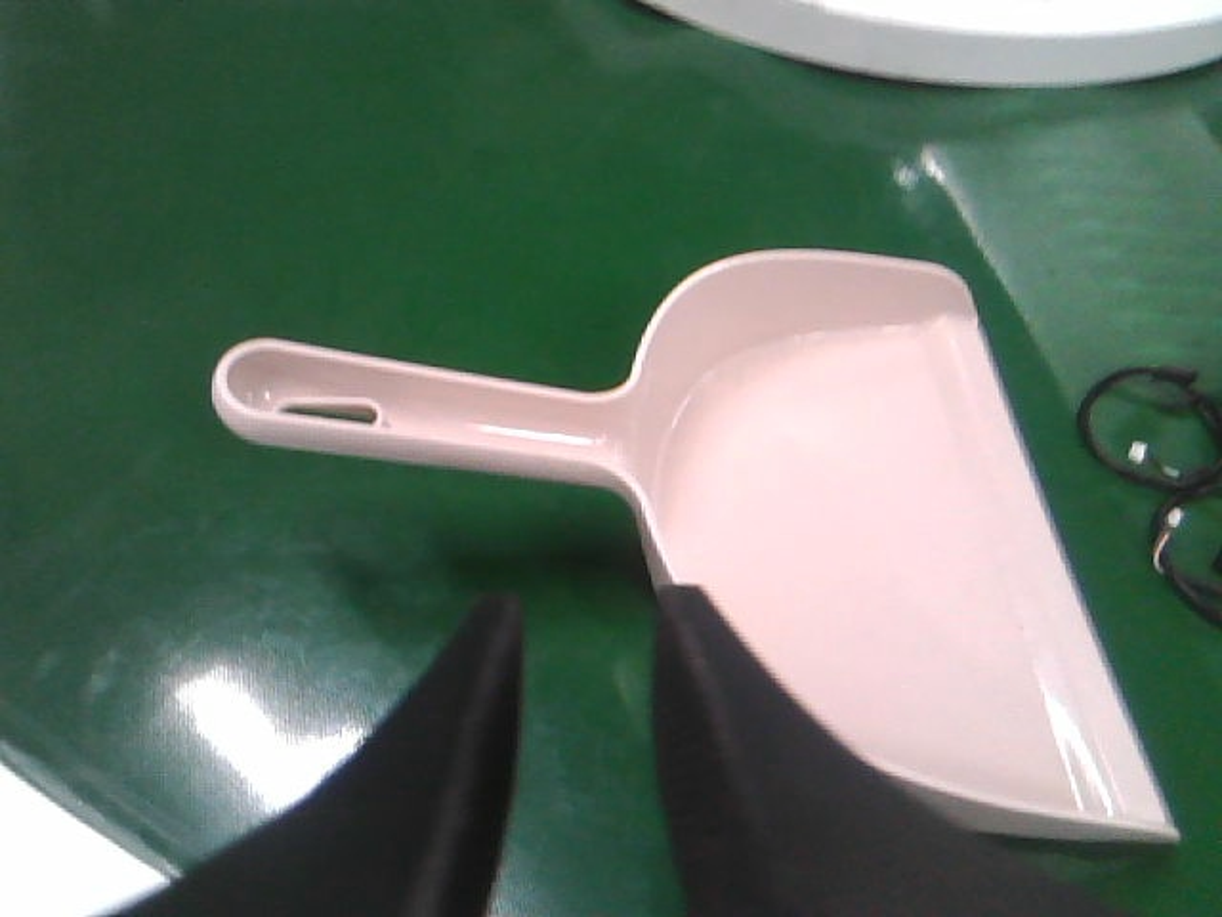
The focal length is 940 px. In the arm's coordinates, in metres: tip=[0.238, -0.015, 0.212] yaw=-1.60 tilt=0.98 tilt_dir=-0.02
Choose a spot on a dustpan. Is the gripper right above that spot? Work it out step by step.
Dustpan: pixel (808, 444)
Where the gripper would land: (576, 893)
Error right in the image ≈ 0.092 m
Error up in the image ≈ 0.160 m
Image right, in the arm's axes = (cos(yaw), sin(yaw)) = (cos(-1.60), sin(-1.60)) = (-0.029, -1.000)
Image up, in the arm's axes = (-sin(yaw), cos(yaw)) = (1.000, -0.029)
Move = error right × image right + error up × image up = 0.092 × (-0.029, -1.000) + 0.160 × (1.000, -0.029) = (0.157, -0.097) m
Target = tip + move = (0.238, -0.015) + (0.157, -0.097) = (0.395, -0.112) m
Length of the move = √(0.157² + (-0.097)²) = 0.185 m
Lined up (within 0.02 m)? 0.185 ≥ 0.02, so no
